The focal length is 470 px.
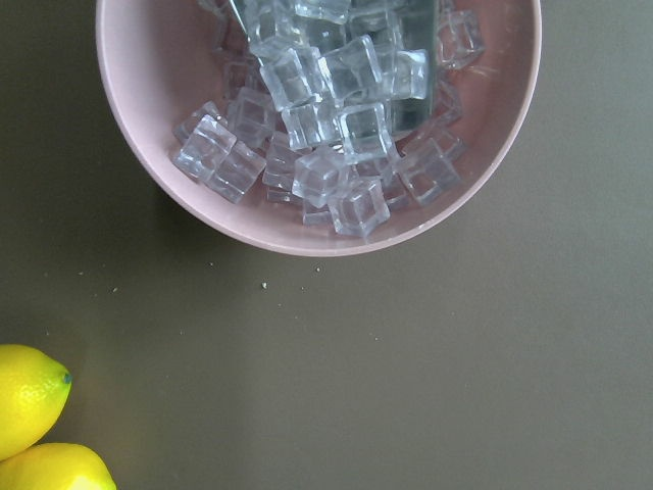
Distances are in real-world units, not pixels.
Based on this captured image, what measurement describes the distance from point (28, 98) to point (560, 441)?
1.409ft

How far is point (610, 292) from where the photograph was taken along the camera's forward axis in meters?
0.326

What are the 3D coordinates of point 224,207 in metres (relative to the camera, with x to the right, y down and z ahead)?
(-0.053, -0.019, 0.245)

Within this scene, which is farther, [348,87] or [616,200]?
[616,200]

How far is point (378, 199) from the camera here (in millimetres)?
243

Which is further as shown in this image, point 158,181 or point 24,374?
point 24,374

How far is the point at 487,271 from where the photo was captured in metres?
0.322

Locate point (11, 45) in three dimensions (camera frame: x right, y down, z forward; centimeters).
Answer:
(-20.3, -12.7, 30.0)

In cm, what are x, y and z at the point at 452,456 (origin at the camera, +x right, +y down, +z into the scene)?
(8.8, 15.0, 33.2)

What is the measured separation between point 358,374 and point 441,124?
17.3 cm

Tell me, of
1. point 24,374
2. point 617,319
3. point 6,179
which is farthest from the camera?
point 617,319

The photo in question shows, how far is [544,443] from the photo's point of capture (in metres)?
0.334

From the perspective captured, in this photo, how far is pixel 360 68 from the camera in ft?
0.717

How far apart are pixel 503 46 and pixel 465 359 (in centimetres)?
20.1

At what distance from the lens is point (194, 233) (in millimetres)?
314

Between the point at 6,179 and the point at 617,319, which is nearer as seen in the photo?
the point at 6,179

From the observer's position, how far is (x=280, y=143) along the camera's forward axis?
248 millimetres

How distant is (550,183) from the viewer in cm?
31.9

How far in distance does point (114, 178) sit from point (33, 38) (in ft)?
0.333

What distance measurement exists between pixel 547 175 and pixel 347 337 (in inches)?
6.86

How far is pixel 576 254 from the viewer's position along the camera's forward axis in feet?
1.061

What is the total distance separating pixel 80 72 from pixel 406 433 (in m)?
0.325

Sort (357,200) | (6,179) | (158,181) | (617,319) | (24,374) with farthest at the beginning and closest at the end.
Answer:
(617,319) → (6,179) → (24,374) → (357,200) → (158,181)
